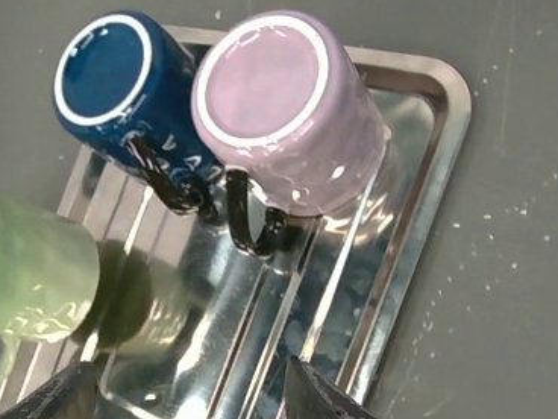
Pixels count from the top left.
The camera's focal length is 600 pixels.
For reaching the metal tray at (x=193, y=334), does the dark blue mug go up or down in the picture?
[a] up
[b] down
[b] down
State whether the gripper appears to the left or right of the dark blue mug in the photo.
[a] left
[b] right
[b] right
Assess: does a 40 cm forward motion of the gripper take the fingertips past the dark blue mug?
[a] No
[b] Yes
[b] Yes
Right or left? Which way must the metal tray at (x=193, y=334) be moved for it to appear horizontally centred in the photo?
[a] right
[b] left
[a] right
